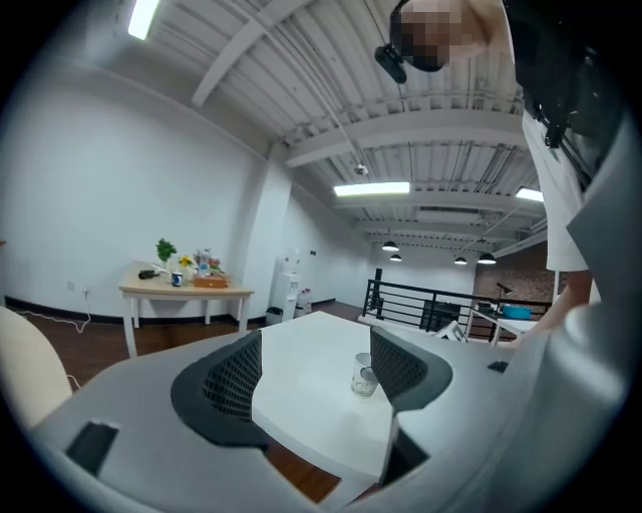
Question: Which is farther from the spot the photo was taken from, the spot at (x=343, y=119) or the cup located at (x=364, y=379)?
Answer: The spot at (x=343, y=119).

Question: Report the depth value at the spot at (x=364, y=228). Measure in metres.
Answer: 5.43 meters.

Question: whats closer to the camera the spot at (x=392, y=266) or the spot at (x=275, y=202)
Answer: The spot at (x=275, y=202).

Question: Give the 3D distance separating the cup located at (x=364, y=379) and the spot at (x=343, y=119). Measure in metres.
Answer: 2.50 meters.

